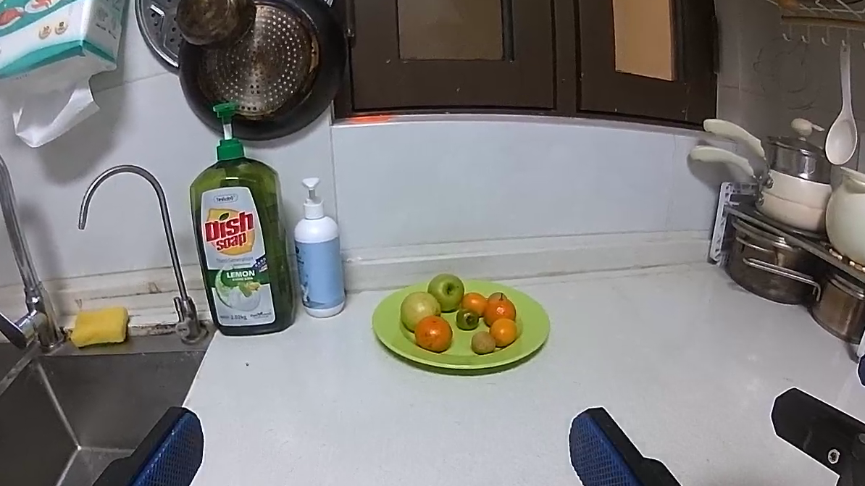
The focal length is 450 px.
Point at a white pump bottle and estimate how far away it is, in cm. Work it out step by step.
Pixel: (319, 260)
Endpoints: (295, 250), (341, 244)
Size in pixels = √((341 - 295)² + (250 - 244)²) = 46 px
True size ≈ 6.0 cm
Depth = focal length × true size / size in pixels = 450 × 6.0 / 46 = 58.7 cm
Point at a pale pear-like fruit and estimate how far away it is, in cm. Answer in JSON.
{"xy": [419, 309], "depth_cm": 52.9}
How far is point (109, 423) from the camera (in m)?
0.600
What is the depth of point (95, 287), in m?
0.638
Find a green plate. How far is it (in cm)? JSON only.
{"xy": [526, 347], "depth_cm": 48.3}
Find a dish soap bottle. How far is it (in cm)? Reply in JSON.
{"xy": [245, 256], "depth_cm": 51.9}
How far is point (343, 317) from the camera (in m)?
0.606
